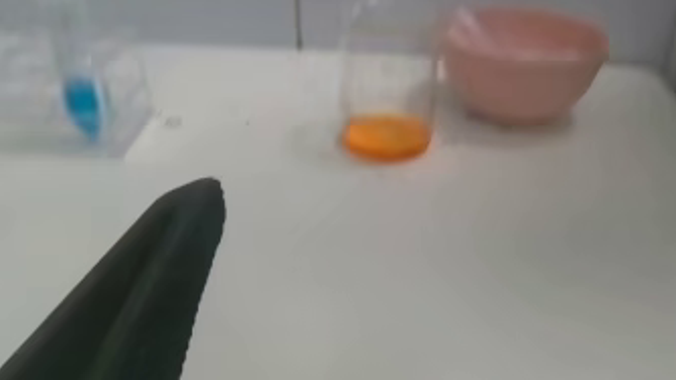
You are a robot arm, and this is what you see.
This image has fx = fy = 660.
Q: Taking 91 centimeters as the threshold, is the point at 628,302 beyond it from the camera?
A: No
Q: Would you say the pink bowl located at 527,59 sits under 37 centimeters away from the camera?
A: No
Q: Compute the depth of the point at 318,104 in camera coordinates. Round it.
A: 61 centimeters
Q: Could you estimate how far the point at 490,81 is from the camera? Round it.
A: 53 centimeters
